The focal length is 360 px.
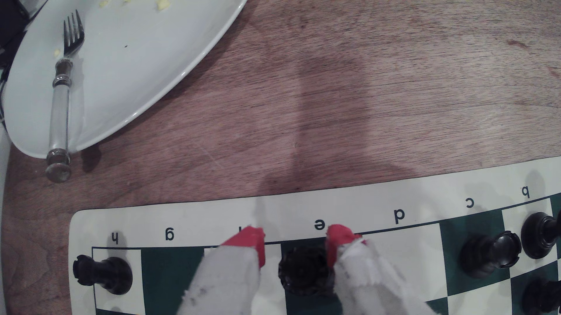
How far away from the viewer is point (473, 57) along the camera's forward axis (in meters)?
0.183

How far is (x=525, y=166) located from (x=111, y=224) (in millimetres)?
229

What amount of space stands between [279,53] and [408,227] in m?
0.118

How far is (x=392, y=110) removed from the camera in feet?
0.580

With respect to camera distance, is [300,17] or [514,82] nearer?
[514,82]

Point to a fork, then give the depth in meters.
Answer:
[60,99], 0.176 meters

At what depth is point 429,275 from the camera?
0.480 ft

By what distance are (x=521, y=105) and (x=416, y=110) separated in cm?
7.1

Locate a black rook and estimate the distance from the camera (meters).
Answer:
[103, 276], 0.142 meters

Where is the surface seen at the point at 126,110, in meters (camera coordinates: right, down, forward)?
(-0.092, -0.030, 0.176)

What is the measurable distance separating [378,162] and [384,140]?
0.038 feet

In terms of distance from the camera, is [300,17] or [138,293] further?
[300,17]

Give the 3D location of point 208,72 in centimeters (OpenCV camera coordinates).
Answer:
(-5.0, -5.4, 20.0)

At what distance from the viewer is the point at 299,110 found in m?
0.183

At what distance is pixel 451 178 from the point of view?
16.0cm

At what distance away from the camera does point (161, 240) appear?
0.168 meters

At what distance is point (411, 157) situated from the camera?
0.549 ft

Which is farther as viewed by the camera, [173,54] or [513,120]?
[173,54]

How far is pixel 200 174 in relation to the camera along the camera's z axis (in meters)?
0.179
